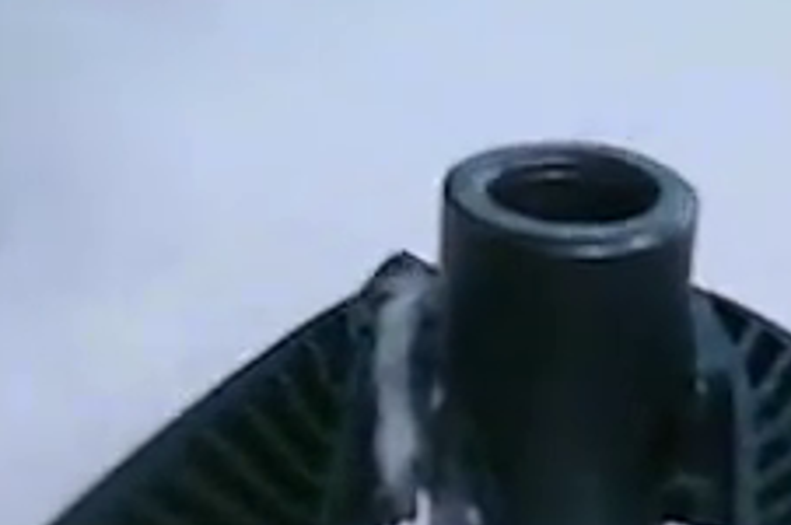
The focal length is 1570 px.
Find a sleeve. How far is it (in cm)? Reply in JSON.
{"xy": [561, 418], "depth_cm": 12.1}
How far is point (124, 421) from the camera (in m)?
0.27
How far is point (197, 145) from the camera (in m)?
0.34
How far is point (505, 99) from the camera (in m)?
0.37
